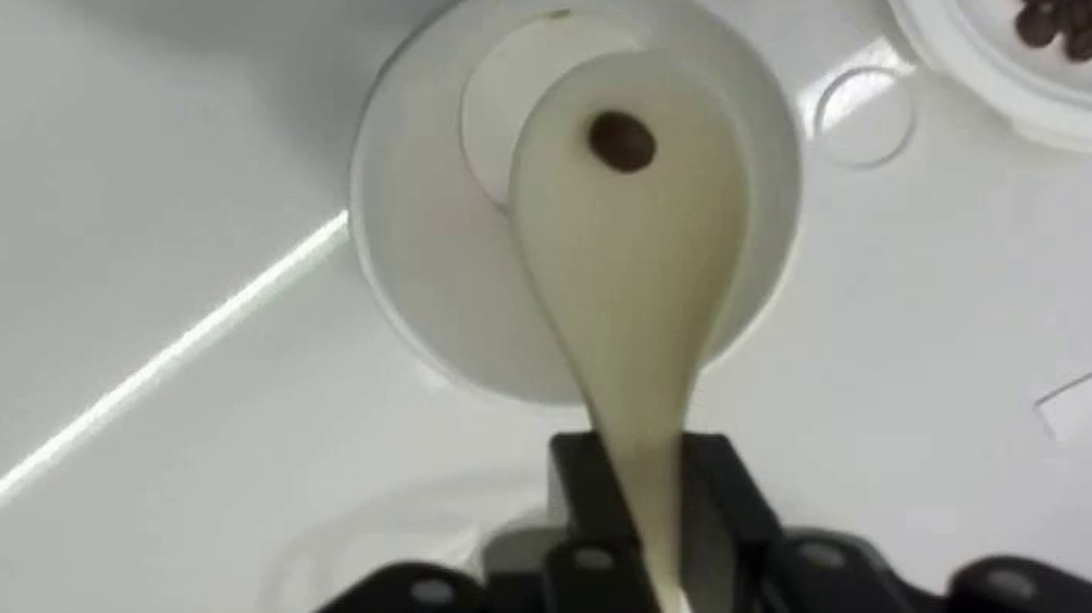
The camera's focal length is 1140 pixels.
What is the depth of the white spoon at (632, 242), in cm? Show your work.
Physical span ≈ 7.9 cm
Opposite edges: (617, 53), (661, 582)
Apparent span = √((661 - 617)² + (582 - 53)²) = 531 px
Distance = focal length × physical span / apparent span = 1140 × 7.9 / 531 = 17.0 cm
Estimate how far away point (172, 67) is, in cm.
33.0
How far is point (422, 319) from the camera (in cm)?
23.1
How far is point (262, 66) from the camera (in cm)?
32.8
